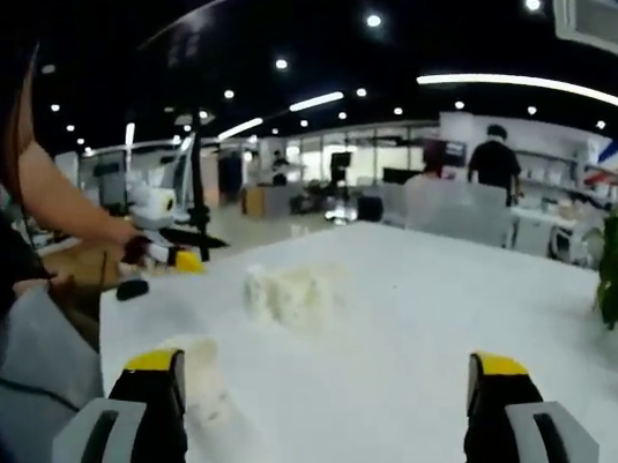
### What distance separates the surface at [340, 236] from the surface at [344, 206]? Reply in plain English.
The surface at [344, 206] lies at a distance from the surface at [340, 236] of about 4.38 m.

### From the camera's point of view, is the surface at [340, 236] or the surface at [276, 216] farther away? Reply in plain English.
Between the surface at [276, 216] and the surface at [340, 236], the one lying at greater depth is the surface at [276, 216].

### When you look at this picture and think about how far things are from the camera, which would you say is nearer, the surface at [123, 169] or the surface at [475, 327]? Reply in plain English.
Depth-wise, of the surface at [123, 169] and the surface at [475, 327], the nearer is the surface at [475, 327].

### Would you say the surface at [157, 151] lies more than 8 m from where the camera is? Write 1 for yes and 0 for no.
0

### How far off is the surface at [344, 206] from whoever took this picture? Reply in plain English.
From the lens, the surface at [344, 206] is about 5.28 m away.

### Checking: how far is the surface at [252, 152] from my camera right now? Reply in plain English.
The photo places the surface at [252, 152] at a depth of 5.36 m.

